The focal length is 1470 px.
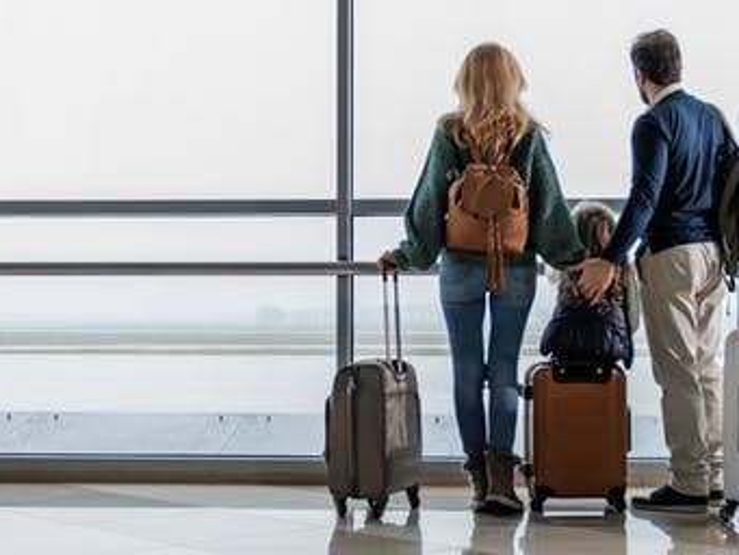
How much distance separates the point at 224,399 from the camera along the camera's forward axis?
19.8 ft

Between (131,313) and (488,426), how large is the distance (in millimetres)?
1644

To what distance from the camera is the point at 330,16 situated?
5.33 m

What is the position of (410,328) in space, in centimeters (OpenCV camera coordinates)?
(16, 20, 572)

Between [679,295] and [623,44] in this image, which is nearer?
[679,295]

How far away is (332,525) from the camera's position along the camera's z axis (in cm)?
418

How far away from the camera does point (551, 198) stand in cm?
426

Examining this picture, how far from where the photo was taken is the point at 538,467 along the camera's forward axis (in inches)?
169

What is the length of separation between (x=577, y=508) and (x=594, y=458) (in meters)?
0.26

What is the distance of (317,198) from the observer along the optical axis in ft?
17.0

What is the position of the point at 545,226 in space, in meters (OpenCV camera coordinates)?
(0.51, -0.15, 4.25)

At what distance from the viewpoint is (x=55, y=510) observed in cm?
451

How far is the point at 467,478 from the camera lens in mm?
5046

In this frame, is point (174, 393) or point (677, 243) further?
point (174, 393)

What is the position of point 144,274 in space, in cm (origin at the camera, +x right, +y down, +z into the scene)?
(-76, -1, 501)

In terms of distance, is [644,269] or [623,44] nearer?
[644,269]

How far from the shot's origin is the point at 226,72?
5.53 meters

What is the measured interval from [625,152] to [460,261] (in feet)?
4.10

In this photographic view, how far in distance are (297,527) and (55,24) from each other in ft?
7.77

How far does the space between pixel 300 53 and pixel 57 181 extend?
3.29 ft

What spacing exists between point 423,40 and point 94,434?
224 cm
